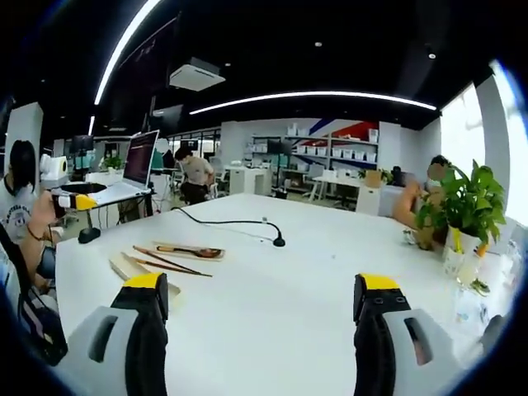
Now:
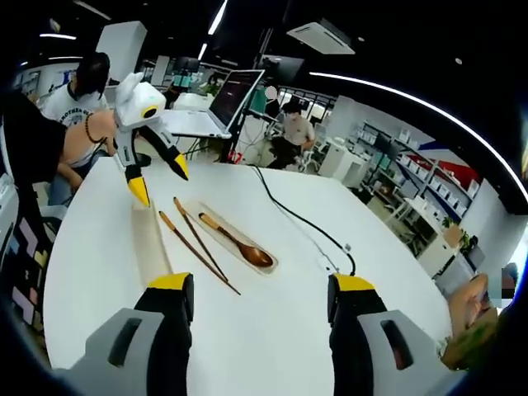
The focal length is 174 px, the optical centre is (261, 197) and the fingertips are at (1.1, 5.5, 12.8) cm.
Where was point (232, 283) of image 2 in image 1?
[203, 272]
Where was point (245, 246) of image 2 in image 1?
[197, 251]
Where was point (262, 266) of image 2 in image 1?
[215, 256]
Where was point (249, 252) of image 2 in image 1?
[202, 253]
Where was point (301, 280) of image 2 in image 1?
[247, 253]
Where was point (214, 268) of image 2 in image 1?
[185, 270]
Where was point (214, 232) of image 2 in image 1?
[172, 253]
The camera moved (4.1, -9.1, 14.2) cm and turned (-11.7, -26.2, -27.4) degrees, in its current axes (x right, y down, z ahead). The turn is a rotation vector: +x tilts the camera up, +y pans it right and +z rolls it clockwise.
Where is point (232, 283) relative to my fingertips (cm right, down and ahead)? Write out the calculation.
In image 1: (203, 272)
Lens distortion: too large to triangulate
Estimated depth ≈ 26.0 cm
Right of the camera ≈ -4.8 cm
Down from the camera ≈ 14.3 cm
From the fingertips = (right, down, depth) − fingertips = (-4.8, 14.3, 26.0) − (1.1, 5.5, 12.8) = (-5.9, 8.8, 13.2) cm
Between the fingers? no
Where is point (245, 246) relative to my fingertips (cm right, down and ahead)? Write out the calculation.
In image 1: (197, 251)
Lens distortion: small
Corrected for the turn = (197, 251) rotated by (11.7, 26.2, 27.4) degrees = (270, 198)
Shift in y = 198 − 246 = -48 px
Pixels from centre = 198 − 197 = 1 px
Depth = (focal length × move down − pixels from centre × move ahead) ÷ shift = (174 × (-9.1) − 1 × 14.2) ÷ (-48) = (-1583.4 − 14.2) ÷ (-48) = -1597.6 ÷ (-48) = 33.3 cm
Right of the camera ≈ -3.2 cm
Down from the camera ≈ 9.6 cm
From the fingertips = (right, down, depth) − fingertips = (-3.2, 9.6, 33.3) − (1.1, 5.5, 12.8) = (-4.3, 4.1, 20.5) cm
Between the fingers? no
